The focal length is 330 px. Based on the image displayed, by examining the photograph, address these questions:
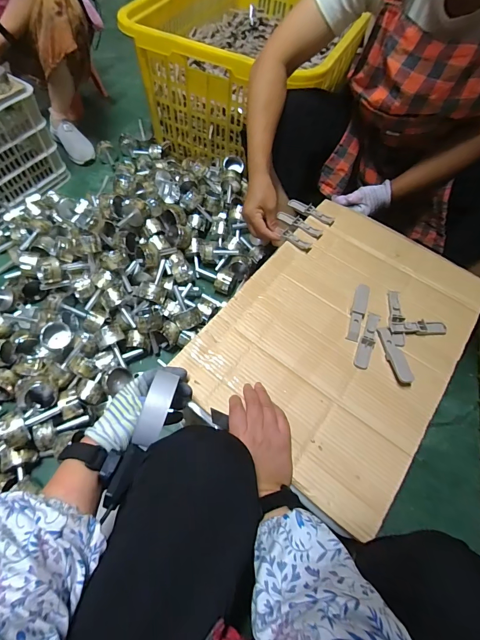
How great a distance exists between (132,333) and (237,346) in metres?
0.35

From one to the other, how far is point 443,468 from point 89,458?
0.73m

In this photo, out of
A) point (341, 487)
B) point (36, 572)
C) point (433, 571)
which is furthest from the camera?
point (341, 487)

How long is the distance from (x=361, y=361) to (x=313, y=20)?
1.931 feet

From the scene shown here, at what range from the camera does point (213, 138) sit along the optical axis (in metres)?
1.01

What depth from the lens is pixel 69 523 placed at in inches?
12.45

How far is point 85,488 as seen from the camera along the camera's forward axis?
1.230ft

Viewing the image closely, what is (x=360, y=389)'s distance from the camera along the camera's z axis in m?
0.52

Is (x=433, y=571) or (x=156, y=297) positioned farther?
(x=156, y=297)

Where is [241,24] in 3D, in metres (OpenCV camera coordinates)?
(0.003, -1.161, 1.269)

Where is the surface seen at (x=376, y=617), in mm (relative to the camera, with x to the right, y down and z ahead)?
(110, 243, 291)

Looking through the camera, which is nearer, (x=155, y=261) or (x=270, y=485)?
(x=270, y=485)

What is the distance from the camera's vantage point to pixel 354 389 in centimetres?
52.3

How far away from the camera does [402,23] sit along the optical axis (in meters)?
0.55

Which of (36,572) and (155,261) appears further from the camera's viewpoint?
(155,261)

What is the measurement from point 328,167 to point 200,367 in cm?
58.2

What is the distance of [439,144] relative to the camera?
2.273ft

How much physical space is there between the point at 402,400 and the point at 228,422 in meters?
0.26

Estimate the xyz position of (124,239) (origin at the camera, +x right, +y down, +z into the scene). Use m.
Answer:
(-0.303, -0.211, 0.841)

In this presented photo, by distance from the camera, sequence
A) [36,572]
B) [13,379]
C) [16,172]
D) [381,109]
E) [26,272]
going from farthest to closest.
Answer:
[16,172] → [26,272] → [13,379] → [381,109] → [36,572]

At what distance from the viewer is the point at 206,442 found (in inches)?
16.10

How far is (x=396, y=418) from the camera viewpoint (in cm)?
50.5

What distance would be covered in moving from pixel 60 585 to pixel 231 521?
6.91 inches
